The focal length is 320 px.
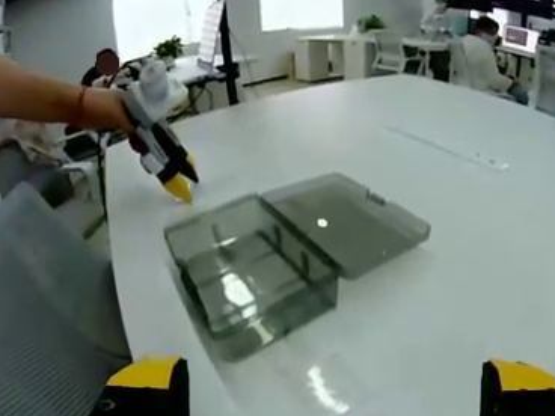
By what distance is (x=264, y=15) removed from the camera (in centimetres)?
446.0

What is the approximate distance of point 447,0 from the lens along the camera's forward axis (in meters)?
2.837

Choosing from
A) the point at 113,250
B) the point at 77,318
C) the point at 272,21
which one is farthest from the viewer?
the point at 272,21

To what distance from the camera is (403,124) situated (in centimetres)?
66.0

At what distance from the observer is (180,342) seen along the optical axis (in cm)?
26.1

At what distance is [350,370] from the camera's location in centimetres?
21.7

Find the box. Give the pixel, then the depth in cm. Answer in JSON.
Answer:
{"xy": [252, 263], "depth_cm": 33.7}

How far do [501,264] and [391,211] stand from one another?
138mm

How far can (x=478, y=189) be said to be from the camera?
0.402 meters

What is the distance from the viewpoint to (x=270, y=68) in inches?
192.08

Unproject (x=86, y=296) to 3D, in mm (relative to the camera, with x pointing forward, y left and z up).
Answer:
(301, 217, -92)

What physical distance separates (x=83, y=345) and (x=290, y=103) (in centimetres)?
80.9

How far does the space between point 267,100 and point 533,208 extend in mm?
793

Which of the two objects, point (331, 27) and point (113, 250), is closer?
point (113, 250)

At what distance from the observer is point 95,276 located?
33.9 cm

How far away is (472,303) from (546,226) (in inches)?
7.62

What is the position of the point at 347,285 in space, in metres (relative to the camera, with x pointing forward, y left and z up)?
(0.293, -0.066, -0.074)

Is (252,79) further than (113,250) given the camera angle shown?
Yes
